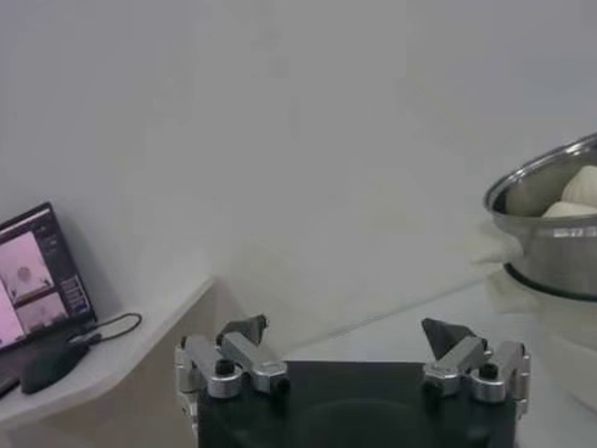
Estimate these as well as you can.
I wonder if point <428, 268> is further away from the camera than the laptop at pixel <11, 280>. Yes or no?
No.
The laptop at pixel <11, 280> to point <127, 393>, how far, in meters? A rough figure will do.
0.35 m.
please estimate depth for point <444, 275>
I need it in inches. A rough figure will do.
28 in.
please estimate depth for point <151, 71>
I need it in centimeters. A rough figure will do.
78 cm.
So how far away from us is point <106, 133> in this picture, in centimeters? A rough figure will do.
82 cm.
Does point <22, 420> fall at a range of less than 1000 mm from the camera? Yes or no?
Yes.
